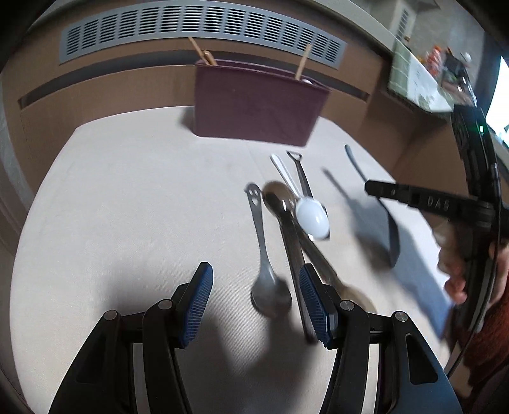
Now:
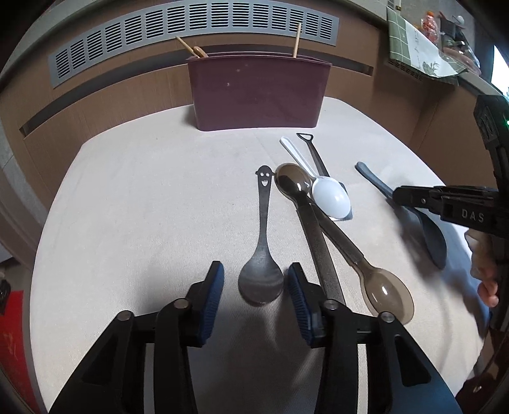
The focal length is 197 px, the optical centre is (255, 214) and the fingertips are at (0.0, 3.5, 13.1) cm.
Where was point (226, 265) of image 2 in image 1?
[214, 271]
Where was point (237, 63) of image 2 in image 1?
[242, 76]
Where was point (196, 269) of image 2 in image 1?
[184, 276]
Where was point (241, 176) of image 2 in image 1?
[232, 189]
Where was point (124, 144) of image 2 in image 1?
[119, 137]
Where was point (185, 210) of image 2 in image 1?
[177, 215]
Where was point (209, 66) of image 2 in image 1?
[216, 74]
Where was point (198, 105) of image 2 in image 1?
[199, 109]
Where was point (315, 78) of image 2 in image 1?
[314, 103]
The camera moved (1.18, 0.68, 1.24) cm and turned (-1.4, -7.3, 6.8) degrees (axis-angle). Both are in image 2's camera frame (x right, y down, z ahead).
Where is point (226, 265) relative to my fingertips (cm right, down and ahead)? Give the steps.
In image 1: (214, 271)
Lens distortion: small
Corrected for the turn = (214, 271) rotated by (1.4, 7.3, -6.8) degrees = (246, 268)
Shift in x = 246 - 226 = 20 px
Pixels from centre = 246 - 255 = -9 px
Depth = (focal length * move right - pixels from centre * move ahead) / shift = (197 * 1.18 - (-9) * 1.24) / 20 = (232.46 - (-11.16)) / 20 = 243.62 / 20 = 12.2 cm
Right of the camera = (x - centre x) * depth / focal length = (226 - 255) * 12.2 / 197 = -1.8 cm
Down from the camera = (y - centre y) * depth / focal length = (265 - 214) * 12.2 / 197 = 3.2 cm
From the fingertips = (right, down, depth) - fingertips = (-1.8, 3.2, 12.2) - (0.0, 3.5, 13.1) = (-1.8, -0.3, -0.9) cm
Between the fingers? yes
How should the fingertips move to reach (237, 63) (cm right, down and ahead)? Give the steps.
In image 1: (242, 76)
Lens distortion: large, but it has little effect on this depth
Corrected for the turn = (242, 76) rotated by (1.4, 7.3, -6.8) degrees = (250, 71)
Shift in x = 250 - 237 = 13 px
Pixels from centre = 250 - 255 = -5 px
Depth = (focal length * move right - pixels from centre * move ahead) / shift = (197 * 1.18 - (-5) * 1.24) / 13 = (232.46 - (-6.2)) / 13 = 238.66 / 13 = 18.4 cm
Right of the camera ≈ -2.2 cm
Down from the camera ≈ -18.3 cm
From the fingertips = (right, down, depth) - fingertips = (-2.2, -18.3, 18.4) - (0.0, 3.5, 13.1) = (-2.2, -21.8, 5.3) cm
Between the fingers? no
